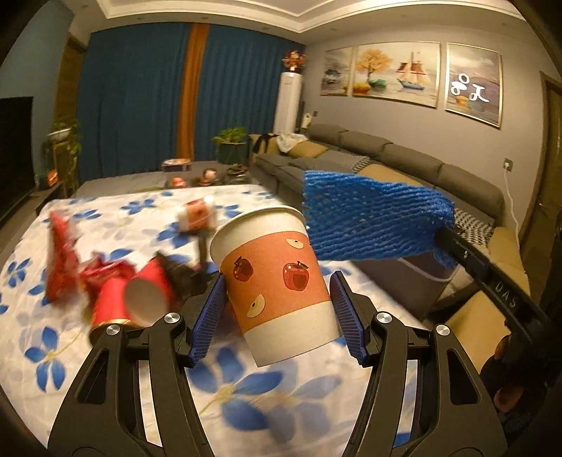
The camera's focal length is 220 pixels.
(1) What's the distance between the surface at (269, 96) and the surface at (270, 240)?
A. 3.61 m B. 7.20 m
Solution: A.
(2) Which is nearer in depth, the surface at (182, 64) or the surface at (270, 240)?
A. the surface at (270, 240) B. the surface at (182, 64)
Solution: A.
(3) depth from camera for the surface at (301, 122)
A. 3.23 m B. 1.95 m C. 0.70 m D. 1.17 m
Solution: A.
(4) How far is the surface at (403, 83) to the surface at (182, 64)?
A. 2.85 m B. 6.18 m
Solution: A.
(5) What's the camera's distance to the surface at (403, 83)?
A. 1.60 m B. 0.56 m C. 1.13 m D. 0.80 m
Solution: A.
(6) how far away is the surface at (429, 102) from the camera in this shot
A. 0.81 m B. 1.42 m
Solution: B.
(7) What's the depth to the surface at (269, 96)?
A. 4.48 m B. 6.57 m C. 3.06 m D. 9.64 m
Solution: C.
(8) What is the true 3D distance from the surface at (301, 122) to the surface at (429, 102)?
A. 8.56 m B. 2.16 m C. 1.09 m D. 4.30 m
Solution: B.
